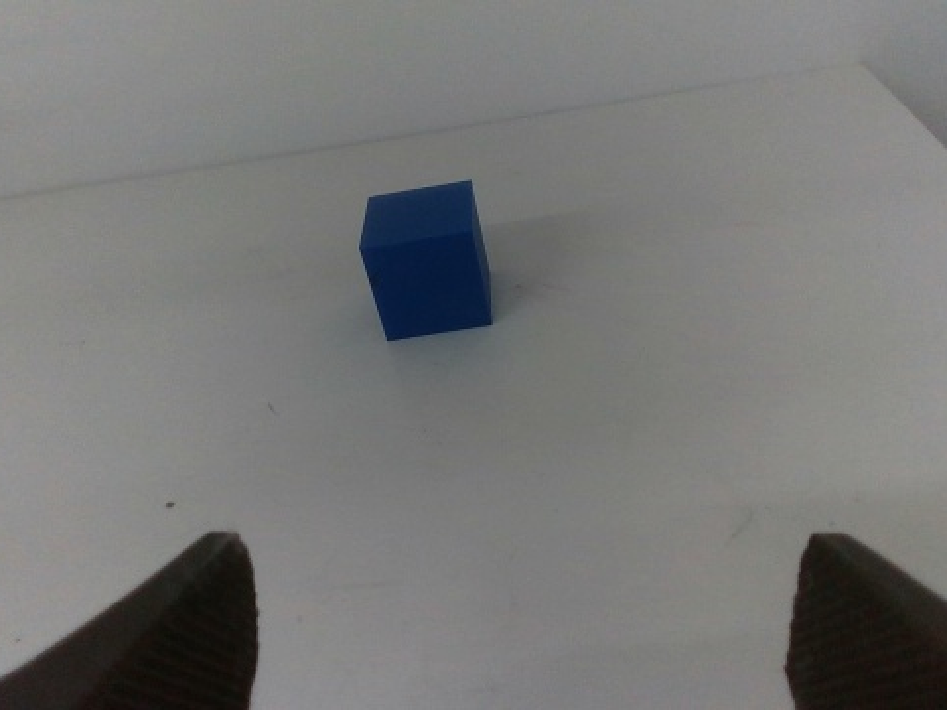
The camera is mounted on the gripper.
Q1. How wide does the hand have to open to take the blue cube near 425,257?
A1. 5.3 cm

